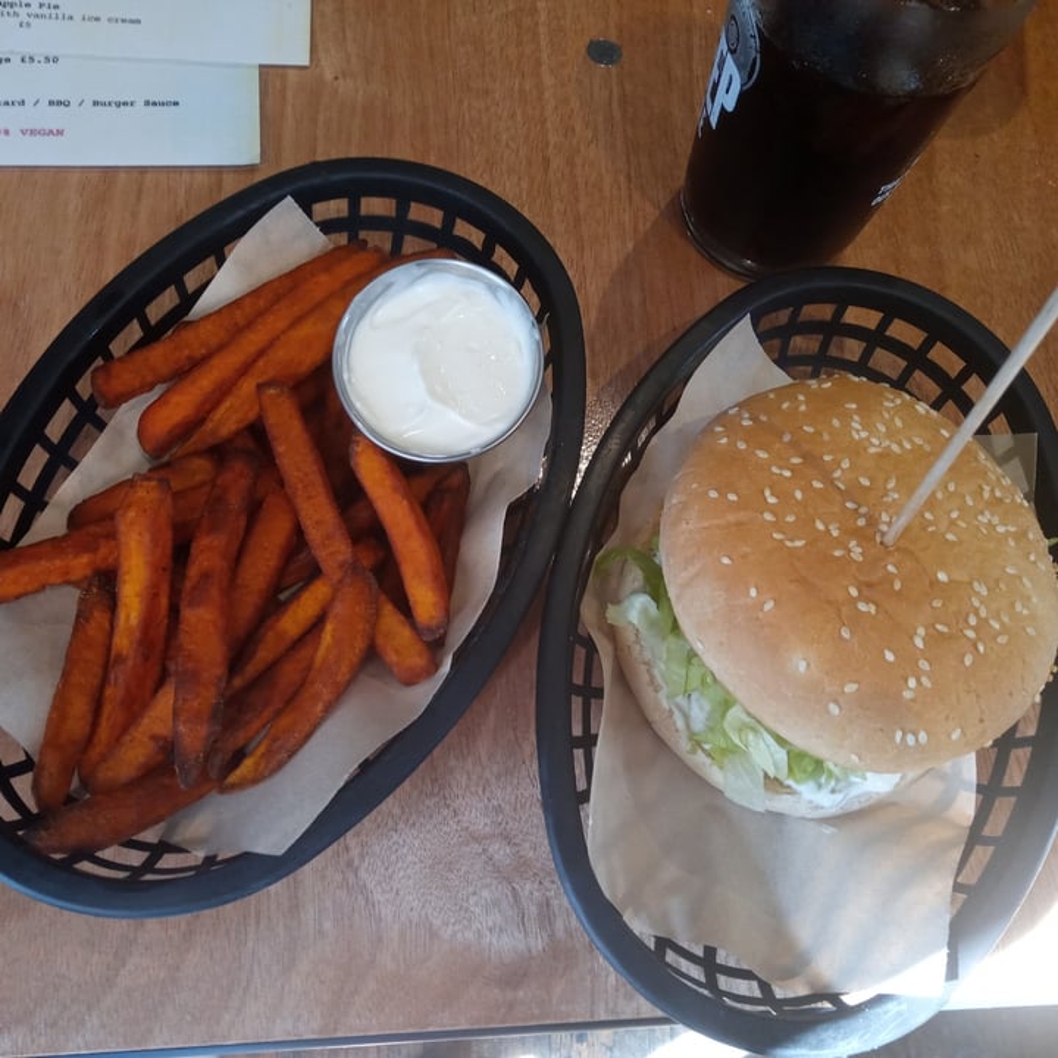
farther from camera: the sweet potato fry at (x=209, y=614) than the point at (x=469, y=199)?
no
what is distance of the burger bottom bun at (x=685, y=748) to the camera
Seen from the camera, the burger bottom bun at (x=685, y=748) lies at a depth of 403 mm.
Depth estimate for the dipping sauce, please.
In this image, the depth of the dipping sauce is roughly 403 mm.
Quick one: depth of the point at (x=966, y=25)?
The point at (x=966, y=25) appears at a camera distance of 365 mm.
